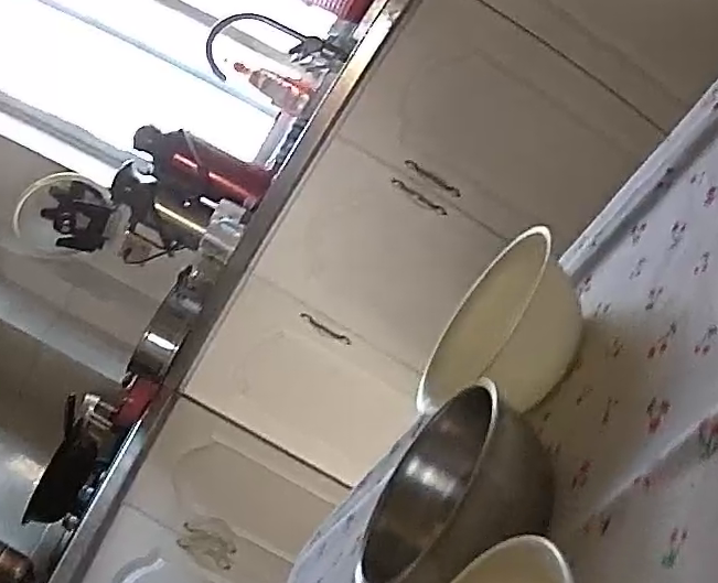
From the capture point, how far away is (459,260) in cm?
156.0

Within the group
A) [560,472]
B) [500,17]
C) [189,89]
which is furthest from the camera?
[189,89]

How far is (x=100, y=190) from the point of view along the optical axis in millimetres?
2091

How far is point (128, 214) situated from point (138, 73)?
0.39m

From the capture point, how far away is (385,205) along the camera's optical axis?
1.53 meters

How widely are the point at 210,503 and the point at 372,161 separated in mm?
758

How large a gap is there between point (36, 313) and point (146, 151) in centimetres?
56.3

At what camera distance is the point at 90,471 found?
1726 millimetres

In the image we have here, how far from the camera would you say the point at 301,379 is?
1.76m

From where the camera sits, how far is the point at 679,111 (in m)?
1.33

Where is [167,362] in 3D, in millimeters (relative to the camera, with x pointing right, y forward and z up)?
(-420, 1768, -147)

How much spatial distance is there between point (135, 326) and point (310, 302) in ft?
2.41

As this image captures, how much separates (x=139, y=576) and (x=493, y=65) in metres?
1.11

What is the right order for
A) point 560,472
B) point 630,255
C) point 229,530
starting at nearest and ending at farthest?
point 560,472, point 630,255, point 229,530

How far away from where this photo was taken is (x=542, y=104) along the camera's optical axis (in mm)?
1383

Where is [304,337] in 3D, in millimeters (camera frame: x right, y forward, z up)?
(-112, 1707, -96)

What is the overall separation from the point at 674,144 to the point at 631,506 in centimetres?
21.6

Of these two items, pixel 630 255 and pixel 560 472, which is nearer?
pixel 560 472

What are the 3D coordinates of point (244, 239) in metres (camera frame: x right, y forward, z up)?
(-0.228, 1.653, 0.109)

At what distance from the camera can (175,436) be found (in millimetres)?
1719

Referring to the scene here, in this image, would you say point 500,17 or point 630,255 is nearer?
point 630,255

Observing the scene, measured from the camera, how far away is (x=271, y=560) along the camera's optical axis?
1.59m

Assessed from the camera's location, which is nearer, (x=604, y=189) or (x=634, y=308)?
(x=634, y=308)
